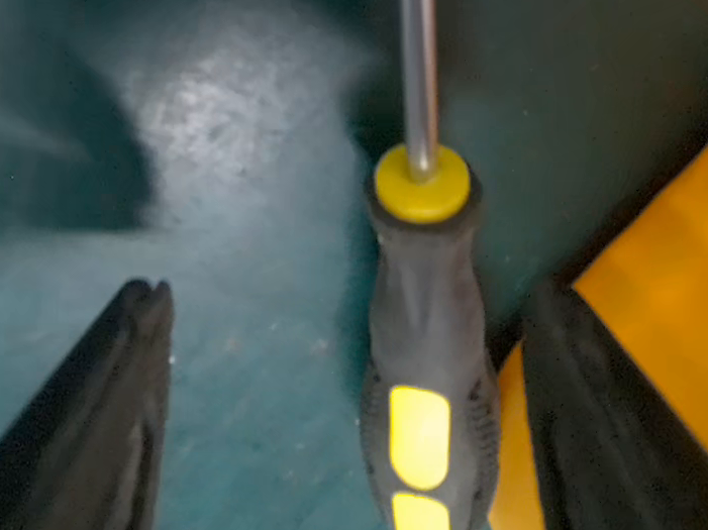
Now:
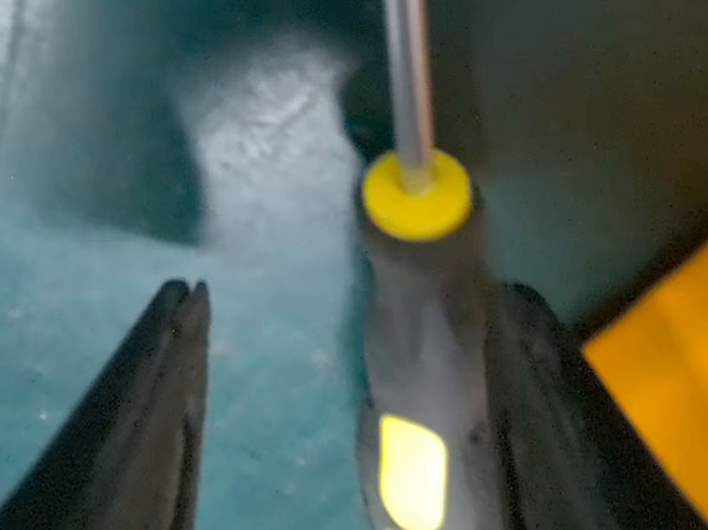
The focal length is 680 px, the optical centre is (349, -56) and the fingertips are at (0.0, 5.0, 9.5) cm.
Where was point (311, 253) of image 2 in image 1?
[316, 248]
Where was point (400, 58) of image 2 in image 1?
[412, 62]
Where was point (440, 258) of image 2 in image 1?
[446, 237]
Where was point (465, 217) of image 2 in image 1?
[466, 198]
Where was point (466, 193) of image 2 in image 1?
[466, 177]
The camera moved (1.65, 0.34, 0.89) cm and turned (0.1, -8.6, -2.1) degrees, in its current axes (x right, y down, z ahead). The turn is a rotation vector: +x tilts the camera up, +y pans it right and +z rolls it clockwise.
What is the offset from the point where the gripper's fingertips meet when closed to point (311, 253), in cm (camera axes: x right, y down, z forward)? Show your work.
Same point in image 1: (316, 248)
Lens distortion: small
With the camera's turn undone = (316, 248) rotated by (-0.1, 8.6, 2.1) degrees = (407, 251)
Disparity in x = 407 − 311 = 96 px
Pixels from centre = 407 − 349 = 58 px
Depth = (focal length × move right − pixels from centre × move ahead) / disparity = (680 × 1.65 − 58 × 0.89) / 96 = (1122 − 51.62) / 96 = 1070.38 / 96 = 11.1 cm
Right of the camera ≈ -0.6 cm
Down from the camera ≈ 4.7 cm
Offset = (right, down, depth) − fingertips = (-0.6, 4.7, 11.1) − (0.0, 5.0, 9.5) = (-0.6, -0.3, 1.6) cm
Between the fingers? no
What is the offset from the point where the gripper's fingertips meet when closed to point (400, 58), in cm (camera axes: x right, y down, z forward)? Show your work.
Same point in image 1: (412, 62)
Lens distortion: small
With the camera's turn undone = (412, 62) rotated by (-0.1, 8.6, 2.1) degrees = (513, 70)
Disparity in x = 513 − 400 = 113 px
Pixels from centre = 513 − 349 = 164 px
Depth = (focal length × move right − pixels from centre × move ahead) / disparity = (680 × 1.65 − 164 × 0.89) / 113 = (1122 − 145.96) / 113 = 976.04 / 113 = 8.6 cm
Right of the camera = (x − centre x) × depth / focal length = (400 − 349) × 8.6 / 680 = 0.6 cm
Down from the camera = (y − centre y) × depth / focal length = (58 − (-56)) × 8.6 / 680 = 1.4 cm
Offset = (right, down, depth) − fingertips = (0.6, 1.4, 8.6) − (0.0, 5.0, 9.5) = (0.6, -3.6, -0.9) cm
Between the fingers? no
